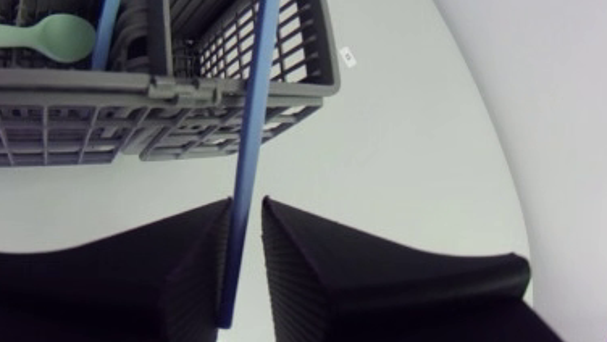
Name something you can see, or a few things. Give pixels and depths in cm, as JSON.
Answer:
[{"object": "thin blue utensil handle", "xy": [265, 49], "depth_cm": 9.3}]

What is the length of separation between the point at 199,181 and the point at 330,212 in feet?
0.35

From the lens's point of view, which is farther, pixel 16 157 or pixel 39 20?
pixel 39 20

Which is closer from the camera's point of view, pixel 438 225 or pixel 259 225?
pixel 259 225

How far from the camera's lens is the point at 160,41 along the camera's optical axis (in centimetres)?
10.0

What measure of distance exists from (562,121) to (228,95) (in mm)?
558

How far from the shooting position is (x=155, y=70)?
10.2cm

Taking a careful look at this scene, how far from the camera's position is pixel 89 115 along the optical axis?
0.290 ft

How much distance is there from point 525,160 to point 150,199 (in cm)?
56.9

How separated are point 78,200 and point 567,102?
1.944 feet

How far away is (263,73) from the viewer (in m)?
0.09

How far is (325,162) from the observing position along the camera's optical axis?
280 millimetres

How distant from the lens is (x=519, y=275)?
0.149 feet

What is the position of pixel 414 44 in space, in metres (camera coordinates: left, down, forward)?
(-0.135, -0.144, 0.404)

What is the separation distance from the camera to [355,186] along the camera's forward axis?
0.30 meters

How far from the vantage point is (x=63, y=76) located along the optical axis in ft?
0.22

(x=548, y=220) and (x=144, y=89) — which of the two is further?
(x=548, y=220)

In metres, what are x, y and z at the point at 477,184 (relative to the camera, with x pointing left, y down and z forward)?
(-0.229, 0.025, 0.447)
